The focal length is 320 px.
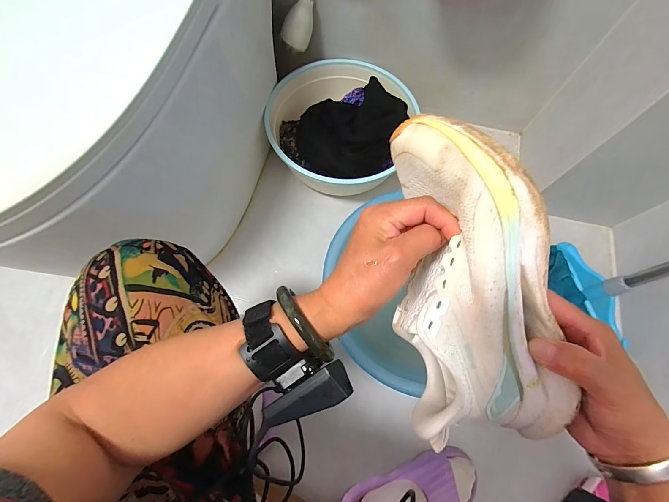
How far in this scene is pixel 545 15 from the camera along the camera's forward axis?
62.3 centimetres

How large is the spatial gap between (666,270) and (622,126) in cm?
28.2

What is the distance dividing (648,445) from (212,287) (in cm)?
37.0

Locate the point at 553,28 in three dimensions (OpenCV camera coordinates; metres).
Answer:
(0.445, -0.452, 0.646)

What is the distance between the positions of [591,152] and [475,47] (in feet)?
1.079

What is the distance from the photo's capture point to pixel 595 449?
232 mm

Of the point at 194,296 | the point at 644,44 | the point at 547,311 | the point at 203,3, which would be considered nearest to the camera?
the point at 547,311

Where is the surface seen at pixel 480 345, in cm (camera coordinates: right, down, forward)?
(9.9, 6.4, 21.5)

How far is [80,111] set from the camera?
87.2 cm

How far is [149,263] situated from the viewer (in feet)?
0.949

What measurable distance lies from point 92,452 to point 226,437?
157 millimetres

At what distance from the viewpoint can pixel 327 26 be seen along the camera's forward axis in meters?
0.745

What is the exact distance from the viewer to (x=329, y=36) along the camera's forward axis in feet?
2.515

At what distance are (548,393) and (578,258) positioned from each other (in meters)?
0.696

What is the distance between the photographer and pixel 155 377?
0.226 meters

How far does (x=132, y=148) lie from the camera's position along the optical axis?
37.8cm

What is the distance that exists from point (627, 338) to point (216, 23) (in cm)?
103.5

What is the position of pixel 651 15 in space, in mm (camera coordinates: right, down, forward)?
(540, -402, 541)

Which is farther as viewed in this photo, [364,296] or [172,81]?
[172,81]

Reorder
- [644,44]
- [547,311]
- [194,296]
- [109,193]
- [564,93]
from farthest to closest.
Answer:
[564,93] → [644,44] → [109,193] → [194,296] → [547,311]

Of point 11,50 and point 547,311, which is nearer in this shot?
point 547,311

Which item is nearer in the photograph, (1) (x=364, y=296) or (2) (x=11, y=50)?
(1) (x=364, y=296)

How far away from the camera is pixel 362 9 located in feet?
2.299
